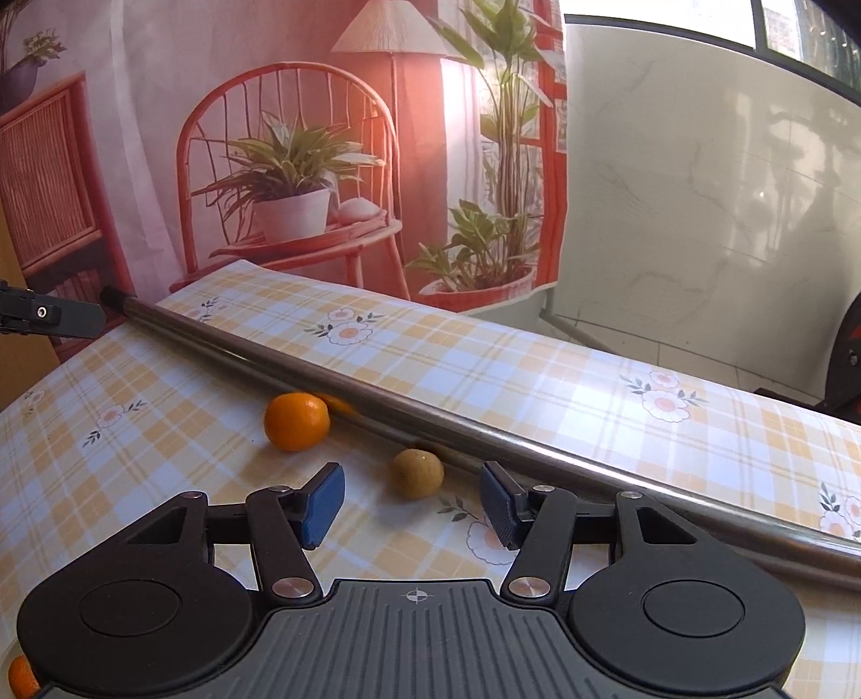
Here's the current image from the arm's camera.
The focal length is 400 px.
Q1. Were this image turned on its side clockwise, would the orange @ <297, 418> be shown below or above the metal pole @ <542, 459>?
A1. Above.

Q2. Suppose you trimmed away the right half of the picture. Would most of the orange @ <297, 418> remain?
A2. Yes.

